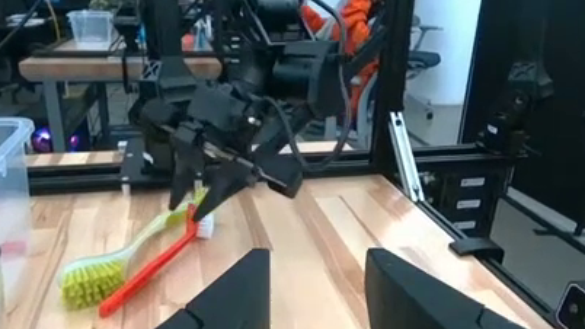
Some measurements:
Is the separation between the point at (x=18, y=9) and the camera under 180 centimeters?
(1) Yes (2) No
2
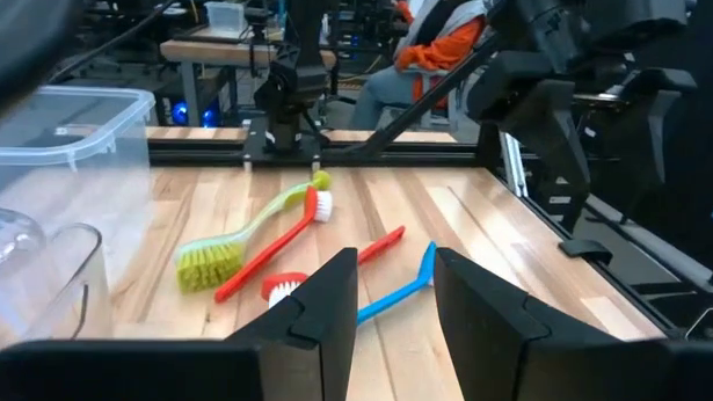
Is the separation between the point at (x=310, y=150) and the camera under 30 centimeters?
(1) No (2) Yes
1
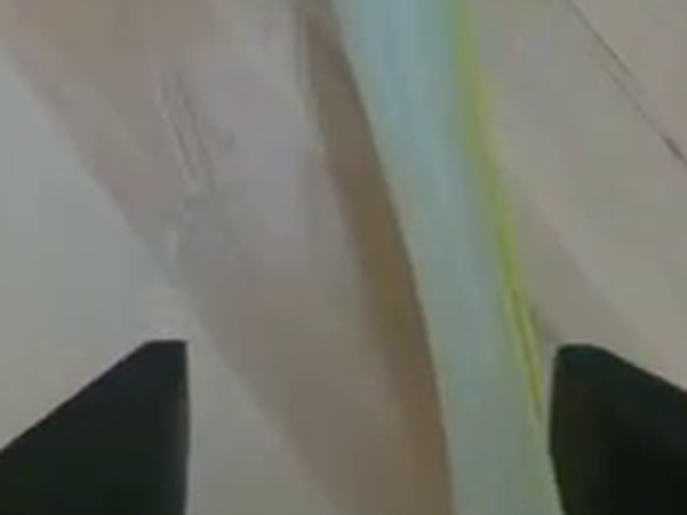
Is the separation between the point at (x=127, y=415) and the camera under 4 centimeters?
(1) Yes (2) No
2
